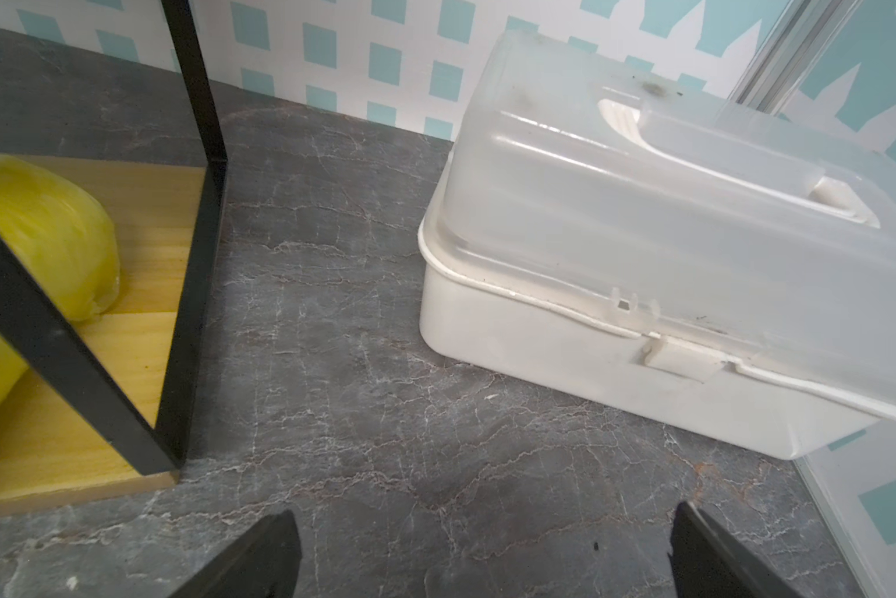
end effector tip to the white plastic carry case near (x=655, y=238) distance: 4.8 inches
